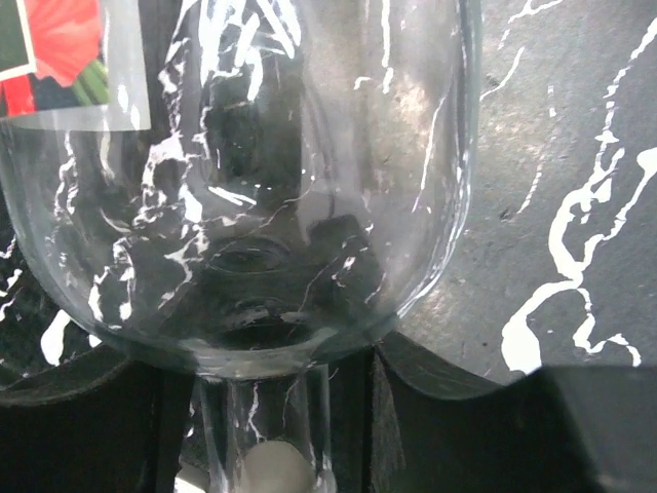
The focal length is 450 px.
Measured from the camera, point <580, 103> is 14 cm away.
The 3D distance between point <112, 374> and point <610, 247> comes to 15 cm.
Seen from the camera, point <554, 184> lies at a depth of 14 cm.
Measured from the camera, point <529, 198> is 14 cm away.
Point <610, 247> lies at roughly 15 cm from the camera.
